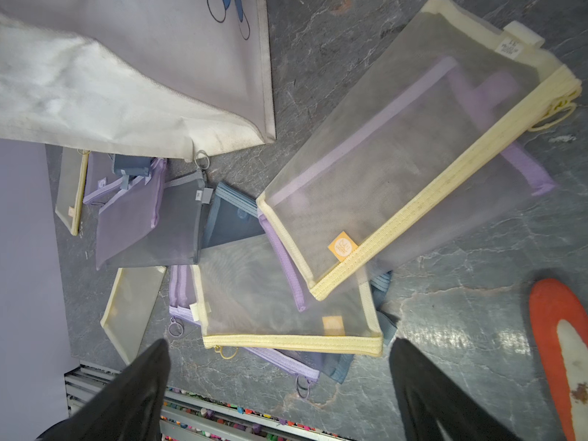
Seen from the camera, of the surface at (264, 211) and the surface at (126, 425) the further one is the surface at (264, 211).
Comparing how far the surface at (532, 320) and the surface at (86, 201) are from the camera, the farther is the surface at (86, 201).
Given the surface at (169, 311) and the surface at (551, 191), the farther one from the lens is the surface at (169, 311).
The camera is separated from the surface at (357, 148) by 23.1 centimeters.
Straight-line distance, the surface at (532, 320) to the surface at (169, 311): 41.5 centimeters.
